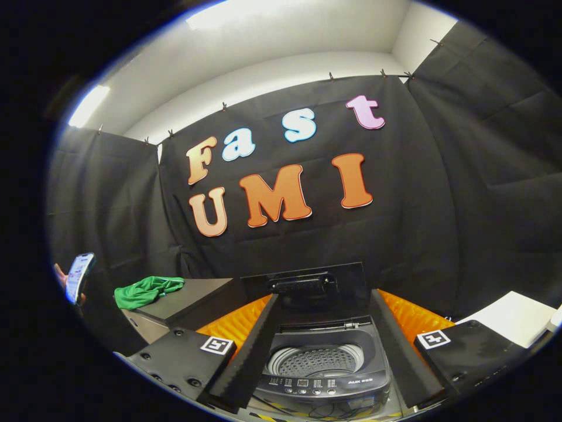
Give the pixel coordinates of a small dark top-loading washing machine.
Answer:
[321, 375]

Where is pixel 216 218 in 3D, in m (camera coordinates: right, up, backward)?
(-0.430, -0.055, -1.216)

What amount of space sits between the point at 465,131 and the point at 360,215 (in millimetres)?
869

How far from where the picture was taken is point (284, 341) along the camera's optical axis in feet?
1.663

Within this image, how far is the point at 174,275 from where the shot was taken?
120.0 centimetres

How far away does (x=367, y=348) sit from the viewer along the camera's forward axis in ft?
1.166

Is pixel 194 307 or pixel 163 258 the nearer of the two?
pixel 194 307

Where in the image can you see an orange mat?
(411, 316)

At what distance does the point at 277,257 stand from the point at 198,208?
672 mm

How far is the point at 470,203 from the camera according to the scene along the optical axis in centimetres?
63.4

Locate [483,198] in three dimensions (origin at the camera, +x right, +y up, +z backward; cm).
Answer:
(104.1, 9.6, -57.3)

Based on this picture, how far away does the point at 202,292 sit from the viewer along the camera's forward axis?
0.491 meters

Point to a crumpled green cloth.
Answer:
(146, 291)

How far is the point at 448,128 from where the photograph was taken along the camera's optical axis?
2.200 ft

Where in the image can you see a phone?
(78, 277)

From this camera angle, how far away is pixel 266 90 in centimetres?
117.4

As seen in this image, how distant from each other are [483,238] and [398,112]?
99.2 centimetres

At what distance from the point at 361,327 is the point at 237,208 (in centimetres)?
97.1

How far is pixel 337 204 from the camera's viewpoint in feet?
3.173

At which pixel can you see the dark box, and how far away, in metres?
(190, 295), 0.464 metres

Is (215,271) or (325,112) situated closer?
(325,112)
